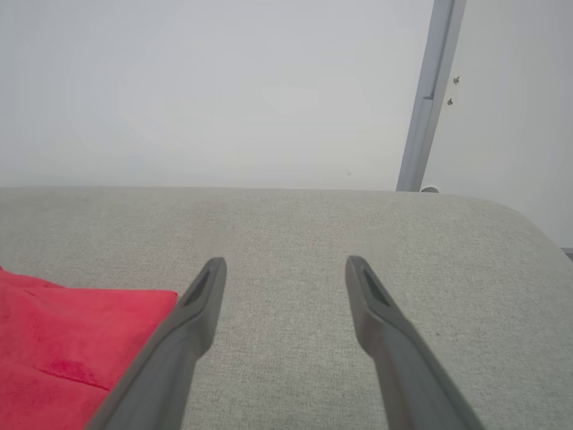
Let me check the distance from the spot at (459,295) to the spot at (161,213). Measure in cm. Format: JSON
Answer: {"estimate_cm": 36.2}
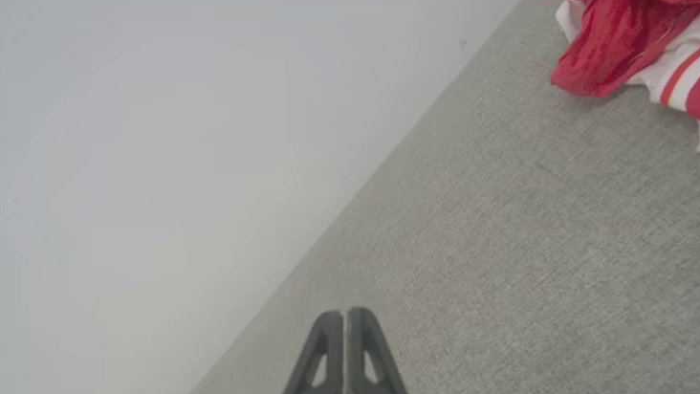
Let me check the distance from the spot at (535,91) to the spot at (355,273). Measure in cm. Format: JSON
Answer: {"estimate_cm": 16.4}
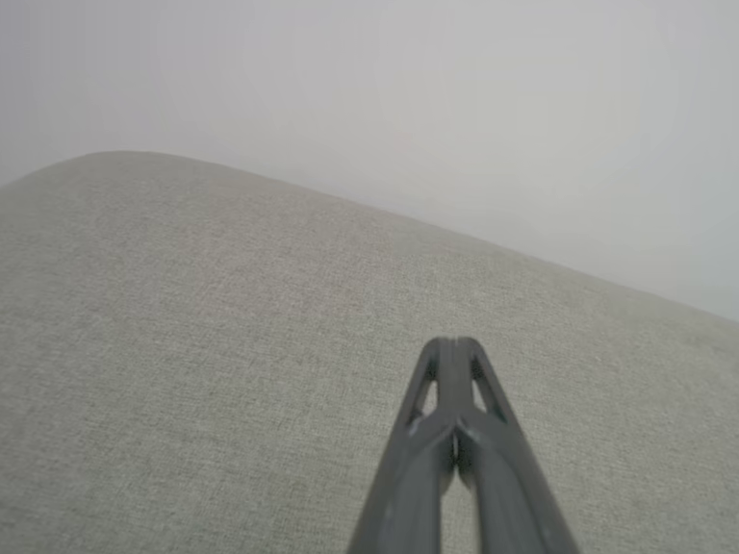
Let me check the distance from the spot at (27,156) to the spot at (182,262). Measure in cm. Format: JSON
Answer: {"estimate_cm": 49.0}
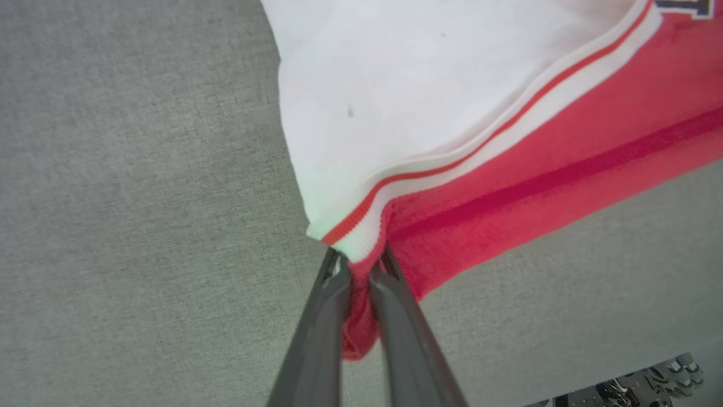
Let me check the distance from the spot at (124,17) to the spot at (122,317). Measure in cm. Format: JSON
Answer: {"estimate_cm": 13.7}
